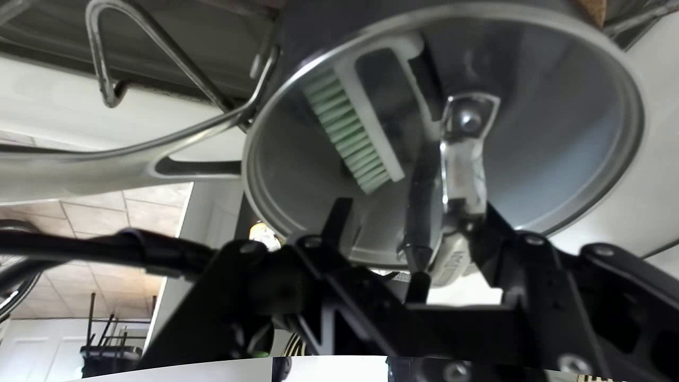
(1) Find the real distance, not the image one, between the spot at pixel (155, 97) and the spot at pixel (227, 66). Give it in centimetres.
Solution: approximately 6.6 cm
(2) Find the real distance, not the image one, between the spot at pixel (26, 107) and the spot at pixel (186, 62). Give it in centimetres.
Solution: approximately 17.0 cm
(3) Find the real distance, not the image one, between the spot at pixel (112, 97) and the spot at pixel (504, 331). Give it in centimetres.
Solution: approximately 27.4 cm
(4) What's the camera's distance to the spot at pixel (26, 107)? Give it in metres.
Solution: approximately 0.310 m
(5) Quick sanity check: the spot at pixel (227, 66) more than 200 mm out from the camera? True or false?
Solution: true
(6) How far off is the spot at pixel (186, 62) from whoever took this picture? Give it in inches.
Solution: approximately 9.5 in
